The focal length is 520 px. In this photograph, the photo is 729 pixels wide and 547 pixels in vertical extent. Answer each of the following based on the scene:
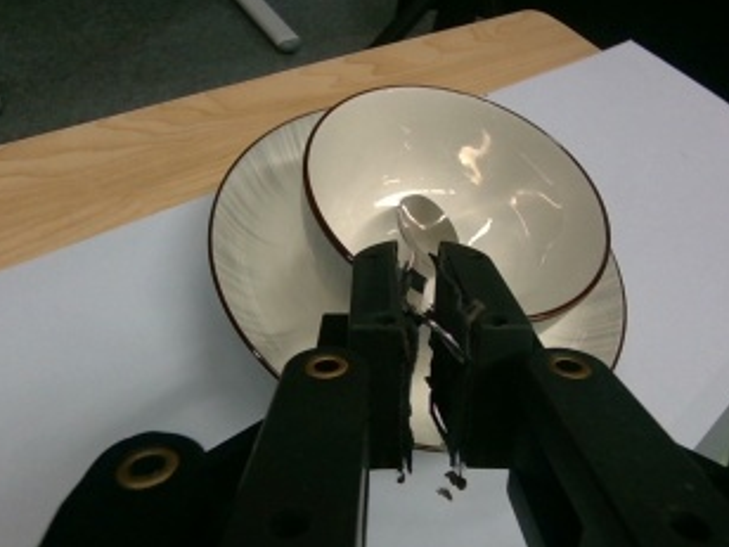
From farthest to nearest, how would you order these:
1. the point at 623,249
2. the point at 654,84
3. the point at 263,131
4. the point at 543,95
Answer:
the point at 654,84 → the point at 543,95 → the point at 263,131 → the point at 623,249

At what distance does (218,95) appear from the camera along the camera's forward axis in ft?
1.084

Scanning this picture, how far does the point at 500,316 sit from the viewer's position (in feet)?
0.263

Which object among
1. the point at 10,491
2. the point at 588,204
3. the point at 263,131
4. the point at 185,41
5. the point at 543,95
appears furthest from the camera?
the point at 185,41

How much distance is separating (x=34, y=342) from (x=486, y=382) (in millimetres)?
184

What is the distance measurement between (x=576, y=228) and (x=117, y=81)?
133.2 centimetres

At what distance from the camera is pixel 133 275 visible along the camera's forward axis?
0.719ft

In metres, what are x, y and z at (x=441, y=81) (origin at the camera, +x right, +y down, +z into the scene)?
(0.059, -0.146, 0.389)

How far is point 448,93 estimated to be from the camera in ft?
0.710

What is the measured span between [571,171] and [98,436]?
0.203m

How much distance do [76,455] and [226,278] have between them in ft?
0.256

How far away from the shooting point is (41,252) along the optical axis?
0.240m

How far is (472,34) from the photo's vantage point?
444 millimetres

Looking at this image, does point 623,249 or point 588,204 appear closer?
point 588,204

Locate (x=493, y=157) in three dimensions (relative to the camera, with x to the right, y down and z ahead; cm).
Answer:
(5.6, -5.0, 22.1)

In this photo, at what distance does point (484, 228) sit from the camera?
22.5 centimetres

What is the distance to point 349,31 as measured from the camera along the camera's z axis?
1.582 metres

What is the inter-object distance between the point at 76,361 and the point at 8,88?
1.278m

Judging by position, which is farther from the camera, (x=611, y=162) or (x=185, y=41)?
(x=185, y=41)

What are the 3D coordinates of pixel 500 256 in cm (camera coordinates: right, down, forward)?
(5.8, -0.7, 21.9)

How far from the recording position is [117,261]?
0.221 meters

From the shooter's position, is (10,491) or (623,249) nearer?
(10,491)

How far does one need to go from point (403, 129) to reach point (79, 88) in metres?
1.263
